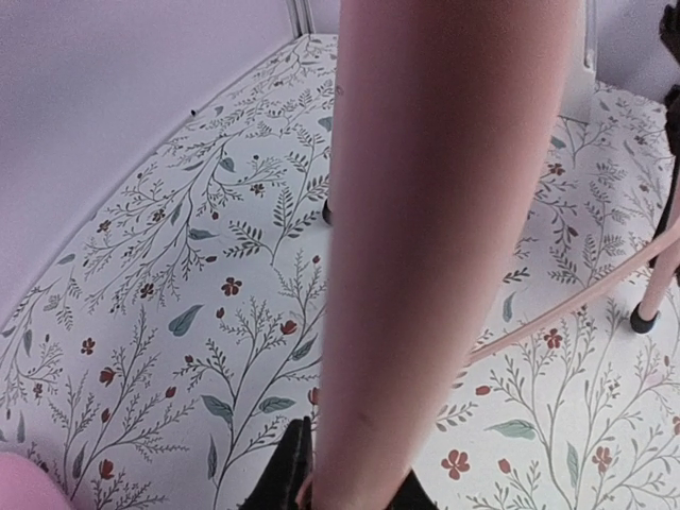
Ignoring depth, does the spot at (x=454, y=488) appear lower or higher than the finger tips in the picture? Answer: Lower
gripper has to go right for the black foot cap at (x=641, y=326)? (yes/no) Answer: Yes
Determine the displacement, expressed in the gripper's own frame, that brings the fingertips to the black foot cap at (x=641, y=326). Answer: 21.3 centimetres right / 4.2 centimetres down / 8.6 centimetres forward
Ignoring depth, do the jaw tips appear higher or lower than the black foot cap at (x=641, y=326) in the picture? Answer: Lower
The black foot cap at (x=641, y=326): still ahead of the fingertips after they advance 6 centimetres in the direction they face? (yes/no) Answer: Yes
